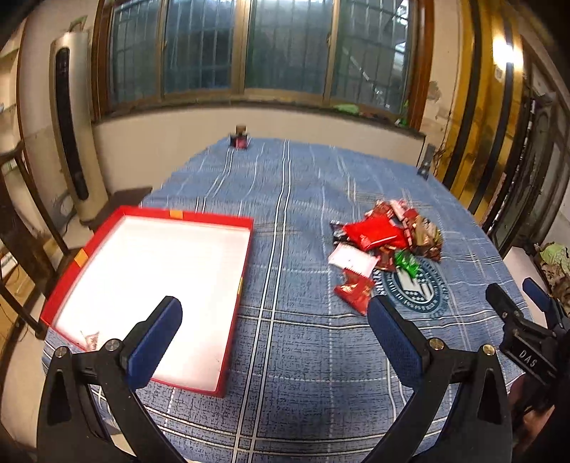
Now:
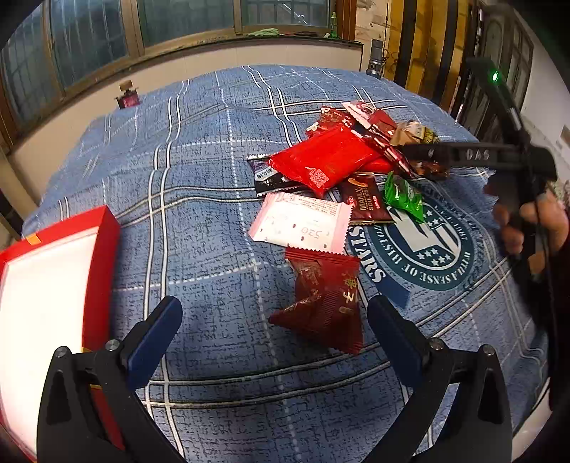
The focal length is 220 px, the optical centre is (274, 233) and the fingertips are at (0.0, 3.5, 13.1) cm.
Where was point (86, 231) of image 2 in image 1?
[232, 227]
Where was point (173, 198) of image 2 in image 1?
[291, 229]
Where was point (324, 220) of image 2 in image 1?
[363, 261]
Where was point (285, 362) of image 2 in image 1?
[334, 312]
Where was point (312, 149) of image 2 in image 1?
[365, 226]
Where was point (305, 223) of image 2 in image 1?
[354, 260]
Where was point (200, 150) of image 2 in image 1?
[305, 208]
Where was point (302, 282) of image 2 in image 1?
[349, 282]
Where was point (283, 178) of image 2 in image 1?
[348, 237]
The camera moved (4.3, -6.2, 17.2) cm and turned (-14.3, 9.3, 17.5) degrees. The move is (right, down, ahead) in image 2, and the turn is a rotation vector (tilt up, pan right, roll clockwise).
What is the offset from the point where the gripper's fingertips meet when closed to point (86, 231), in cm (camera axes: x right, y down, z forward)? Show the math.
In image 1: (232, 227)
Lens distortion: too large to triangulate
Estimated depth ≈ 15.6 cm
Right of the camera ≈ -18.4 cm
Down from the camera ≈ -0.2 cm
Offset = (right, down, depth) - fingertips = (-18.4, -0.2, 15.6) - (0.0, 3.5, 13.1) = (-18.4, -3.7, 2.5) cm
Is that point where the fingertips would close? no
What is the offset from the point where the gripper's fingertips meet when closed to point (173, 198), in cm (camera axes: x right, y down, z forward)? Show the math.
In image 1: (291, 229)
Lens distortion: too large to triangulate
Estimated depth ≈ 18.6 cm
Right of the camera ≈ -9.4 cm
Down from the camera ≈ -3.2 cm
Offset = (right, down, depth) - fingertips = (-9.4, -3.2, 18.6) - (0.0, 3.5, 13.1) = (-9.4, -6.7, 5.5) cm
Is that point where the fingertips would close? no
